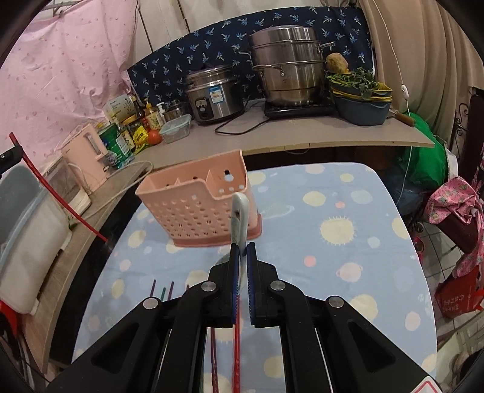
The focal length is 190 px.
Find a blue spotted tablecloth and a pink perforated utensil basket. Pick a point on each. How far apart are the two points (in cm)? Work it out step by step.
Blue spotted tablecloth: at (348, 241), depth ≈ 27.1 cm
Pink perforated utensil basket: at (193, 208), depth ≈ 28.5 cm
Difference in the image plane ≈ 25.6 cm
Depth difference = 28.5 − 27.1 = 1.4 cm
Distance = √(difference in the image plane² + depth difference²) = √(25.6² + 1.4²) = 25.6 cm
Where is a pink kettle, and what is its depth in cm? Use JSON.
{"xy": [87, 151], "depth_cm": 52.4}
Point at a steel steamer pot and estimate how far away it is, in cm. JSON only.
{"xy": [287, 66], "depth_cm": 49.4}
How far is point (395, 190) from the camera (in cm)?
67.3
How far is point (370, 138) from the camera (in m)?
0.441
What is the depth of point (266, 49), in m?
0.480
